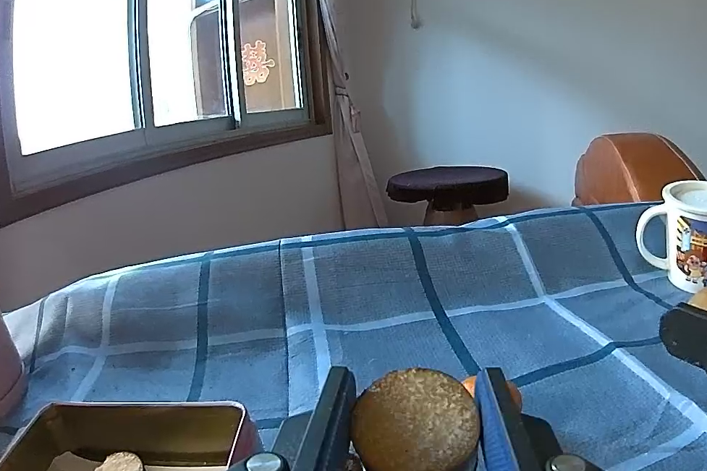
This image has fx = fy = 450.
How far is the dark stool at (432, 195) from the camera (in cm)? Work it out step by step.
Real size ≈ 58.4 cm
Edge pixels: (388, 195), (507, 195)
Apparent size = 507 − 388 = 119 px
Depth = focal length × real size ÷ apparent size = 450 × 58.4 ÷ 119 = 220.8 cm
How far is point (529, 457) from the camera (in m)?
0.080
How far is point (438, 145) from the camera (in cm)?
256.6
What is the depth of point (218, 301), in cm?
37.3
